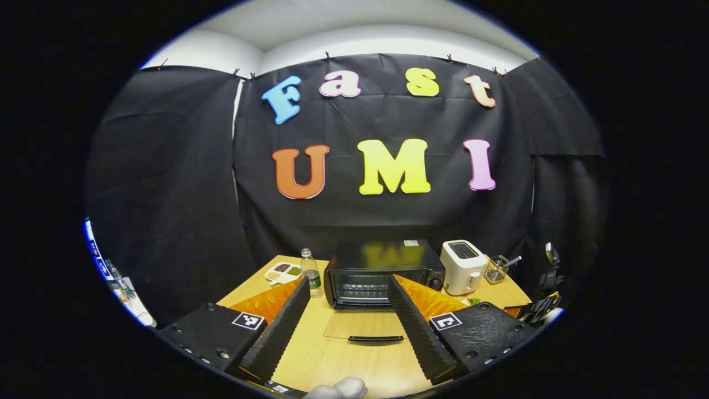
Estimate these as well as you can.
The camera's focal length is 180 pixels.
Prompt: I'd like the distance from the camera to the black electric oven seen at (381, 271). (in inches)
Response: 16.0 inches

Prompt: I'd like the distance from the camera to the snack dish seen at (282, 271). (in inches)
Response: 26.0 inches

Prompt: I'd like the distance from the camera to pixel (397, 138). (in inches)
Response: 30.9 inches

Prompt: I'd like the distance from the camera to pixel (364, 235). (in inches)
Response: 32.9 inches

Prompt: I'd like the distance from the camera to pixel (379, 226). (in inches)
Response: 32.2 inches

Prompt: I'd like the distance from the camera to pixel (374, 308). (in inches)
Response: 17.2 inches

